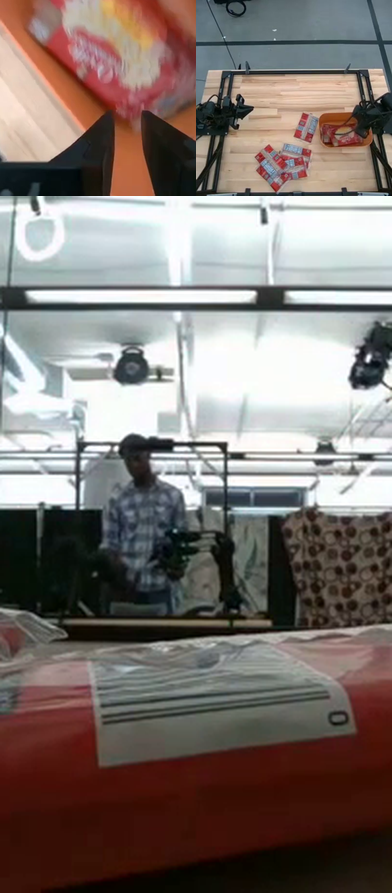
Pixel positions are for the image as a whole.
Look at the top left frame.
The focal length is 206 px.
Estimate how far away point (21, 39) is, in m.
0.209
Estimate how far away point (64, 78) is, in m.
0.227
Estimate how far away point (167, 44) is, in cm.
21.0
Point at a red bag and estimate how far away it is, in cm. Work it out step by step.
Location: (118, 50)
Endpoints: (68, 67), (156, 0)
Size in pixels = sqrt((156 - 68)^2 + (67 - 0)^2) = 111 px
Actual size ≈ 12.0 cm
Distance from the camera = focal length * actual size / size in pixels = 206 * 12.0 / 111 = 22.3 cm
